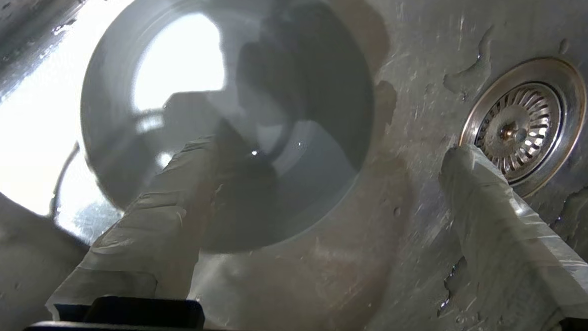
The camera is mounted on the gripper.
Work out how far the point at 160,18 is from the round drain strainer at pixel 523,125. (Unit: cm) Reply in plain English.
Answer: It's about 26.0 cm.
depth of the point at 440,266
(Unit: cm) Reply in plain English.
Answer: Somewhere near 26.6 cm.
If I'm looking through this camera, how far away is the round drain strainer at pixel 523,125? (Unit: cm) Reply in plain English.
Answer: Estimated at 24.4 cm.
Depth of the point at 160,18 from the viewer? (Unit: cm) Reply in plain English.
Answer: 15.3 cm.
Could you estimate how far the point at 245,202 is from the camera? (Unit: cm) Reply in plain English.
Answer: Its depth is about 19.9 cm.
is the camera less than 10 cm away from the point at 364,225
(Y/N)
Answer: N.
